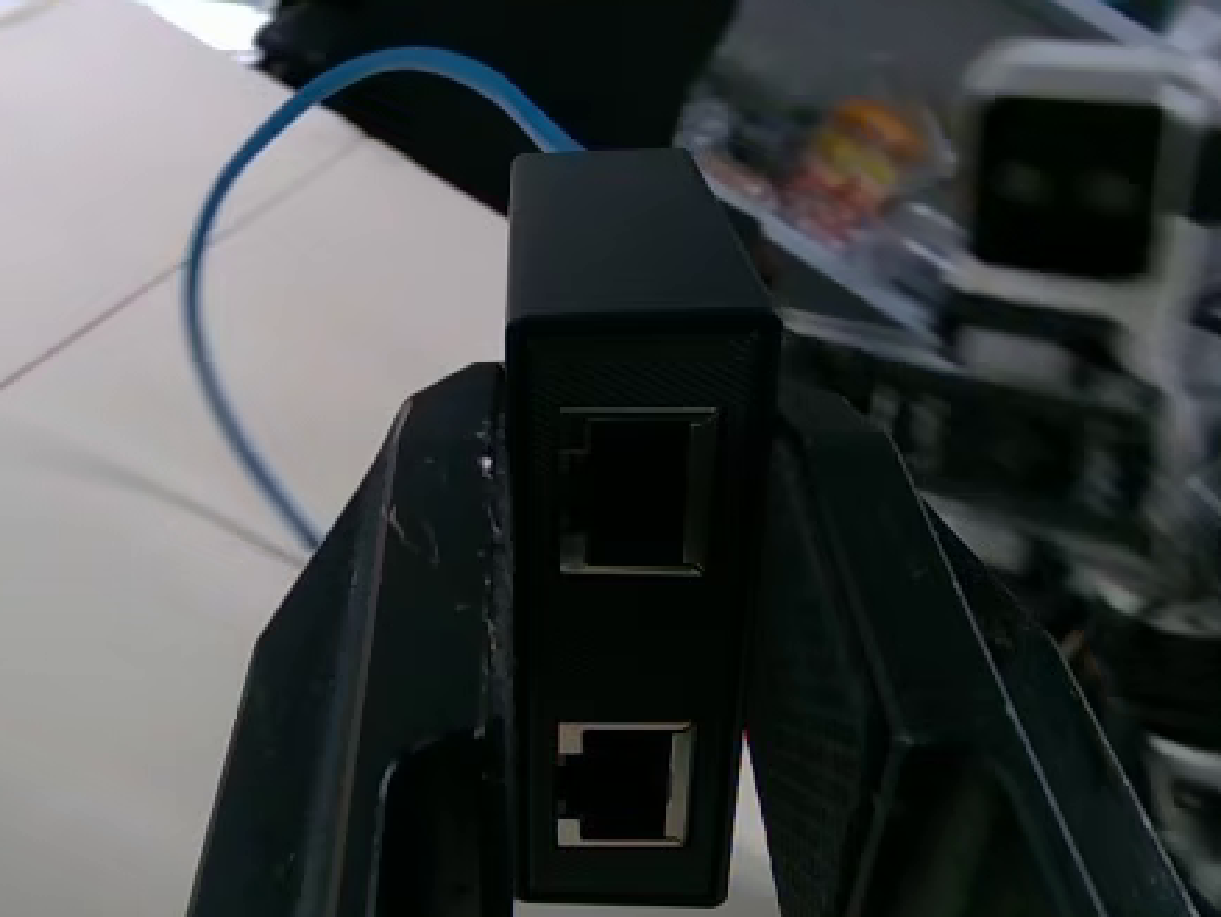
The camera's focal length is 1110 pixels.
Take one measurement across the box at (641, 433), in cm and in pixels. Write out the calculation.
Real size ≈ 7.1 cm
Endpoints: (630, 905), (648, 153)
Size in pixels = √((648 - 630)² + (905 - 153)²) = 752 px
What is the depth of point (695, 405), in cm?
7.9
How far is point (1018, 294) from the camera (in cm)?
21.3
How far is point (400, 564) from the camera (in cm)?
6.6
